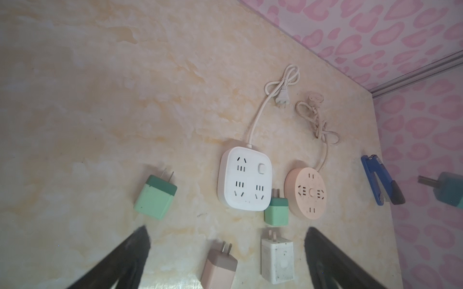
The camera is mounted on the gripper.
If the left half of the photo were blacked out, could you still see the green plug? No.
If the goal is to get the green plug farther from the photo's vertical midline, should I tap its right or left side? Right.
